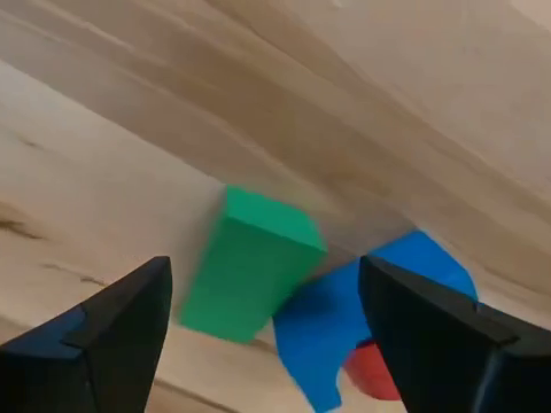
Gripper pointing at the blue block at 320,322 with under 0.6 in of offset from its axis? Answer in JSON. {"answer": false}
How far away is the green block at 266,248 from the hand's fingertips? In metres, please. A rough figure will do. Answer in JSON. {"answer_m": 0.01}
